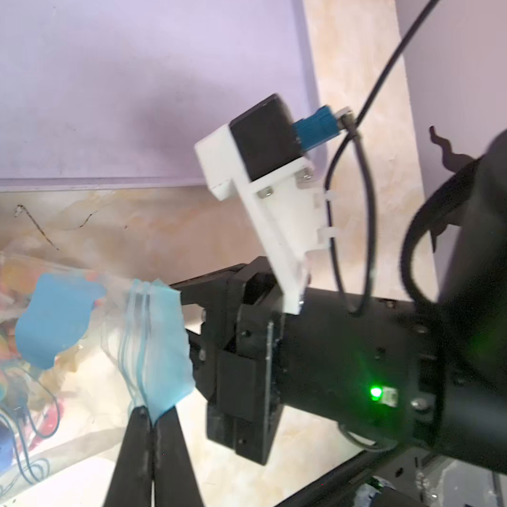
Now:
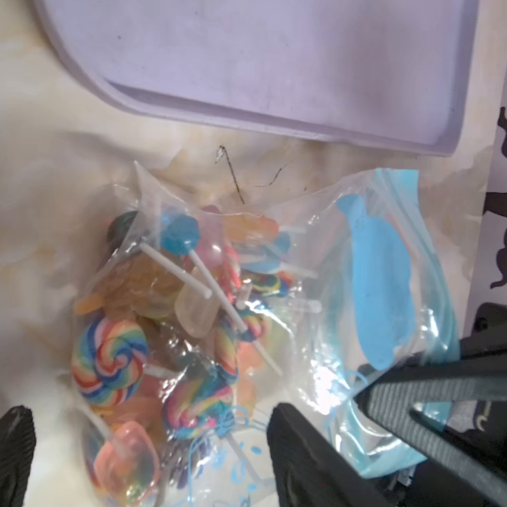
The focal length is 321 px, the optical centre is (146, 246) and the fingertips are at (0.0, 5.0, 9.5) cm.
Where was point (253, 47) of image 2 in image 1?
[39, 133]
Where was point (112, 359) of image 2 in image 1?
out of view
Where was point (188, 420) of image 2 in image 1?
out of view
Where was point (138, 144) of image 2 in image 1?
out of view
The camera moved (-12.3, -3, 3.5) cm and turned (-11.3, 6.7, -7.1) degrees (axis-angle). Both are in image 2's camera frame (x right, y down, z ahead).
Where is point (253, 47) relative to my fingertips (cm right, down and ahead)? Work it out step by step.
Match in image 1: (39, 133)
Lens distortion: small
With the camera's turn undone = (39, 133) rotated by (11.3, -6.7, 7.1) degrees = (3, 30)
Parallax in x = 3 - 253 = -250 px
Pixels from centre = 3 - 146 = -143 px
Depth = (focal length · move right - pixels from centre · move ahead) / parallax = (321 · (-12.3) - (-143) · 3.5) / (-250) = (-3948.3 - (-500.5)) / (-250) = -3447.8 / (-250) = 13.8 cm
Right of the camera ≈ 4.6 cm
Down from the camera ≈ -8.0 cm
From the fingertips = (right, down, depth) - fingertips = (4.6, -8.0, 13.8) - (0.0, 5.0, 9.5) = (4.6, -13.0, 4.3) cm
Between the fingers? no
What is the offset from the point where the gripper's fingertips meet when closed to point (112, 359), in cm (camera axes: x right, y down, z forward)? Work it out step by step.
Match in image 1: out of view, so can't triangulate
Depth by eye ≈ 9.6 cm
Right of the camera ≈ -1.0 cm
Down from the camera ≈ 3.2 cm
From the fingertips = (right, down, depth) - fingertips = (-1.0, 3.2, 9.6) - (0.0, 5.0, 9.5) = (-1.0, -1.8, 0.1) cm
Between the fingers? maybe
